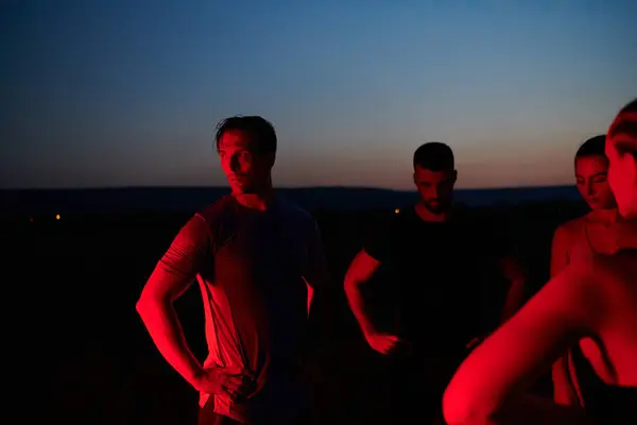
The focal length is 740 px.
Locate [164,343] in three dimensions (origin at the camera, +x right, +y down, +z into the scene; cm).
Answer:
(-60, 51, 289)

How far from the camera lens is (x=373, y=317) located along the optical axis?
444 cm

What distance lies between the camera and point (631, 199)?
1.35 metres

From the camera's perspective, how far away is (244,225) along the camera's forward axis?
3059 millimetres

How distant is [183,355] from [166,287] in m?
0.27

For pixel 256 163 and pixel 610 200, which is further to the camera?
pixel 610 200

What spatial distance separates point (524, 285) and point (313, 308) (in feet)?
4.82

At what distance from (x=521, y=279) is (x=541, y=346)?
3.14 metres

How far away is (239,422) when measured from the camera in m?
2.97

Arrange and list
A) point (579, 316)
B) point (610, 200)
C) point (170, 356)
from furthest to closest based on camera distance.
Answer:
point (610, 200) → point (170, 356) → point (579, 316)

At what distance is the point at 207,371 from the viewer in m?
2.95

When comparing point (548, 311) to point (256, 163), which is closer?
point (548, 311)

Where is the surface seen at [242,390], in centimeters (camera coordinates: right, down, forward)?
(-30, 71, 294)

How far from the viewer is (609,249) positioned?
132cm

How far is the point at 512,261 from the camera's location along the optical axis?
167 inches

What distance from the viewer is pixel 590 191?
3.83m

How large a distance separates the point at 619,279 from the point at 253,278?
1917mm

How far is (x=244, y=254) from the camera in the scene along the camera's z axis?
118 inches

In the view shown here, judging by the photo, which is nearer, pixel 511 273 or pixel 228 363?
pixel 228 363

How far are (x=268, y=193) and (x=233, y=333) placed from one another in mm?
613

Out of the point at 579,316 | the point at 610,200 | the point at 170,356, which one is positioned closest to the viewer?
the point at 579,316

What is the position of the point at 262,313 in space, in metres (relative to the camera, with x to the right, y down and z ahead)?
(-0.23, 0.41, 3.02)

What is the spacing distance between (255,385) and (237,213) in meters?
0.71
